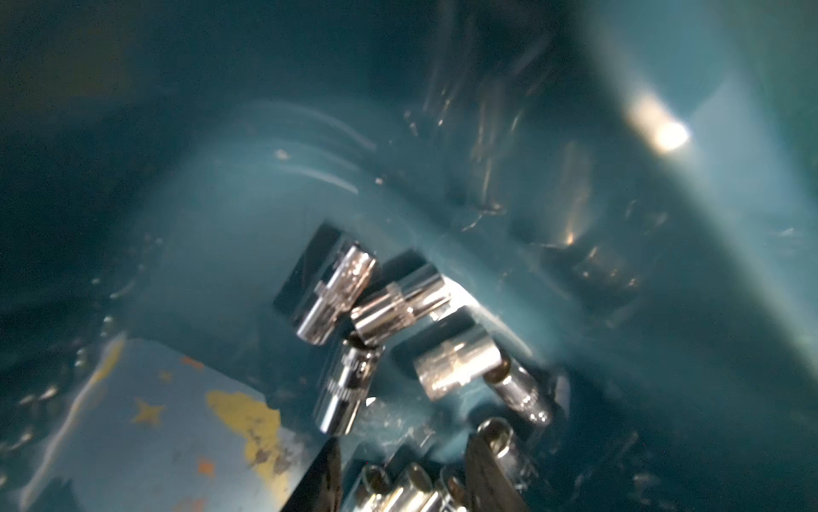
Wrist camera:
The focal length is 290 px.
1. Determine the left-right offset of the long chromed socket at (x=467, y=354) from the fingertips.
right by 19 millimetres
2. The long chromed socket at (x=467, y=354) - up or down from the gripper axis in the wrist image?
up
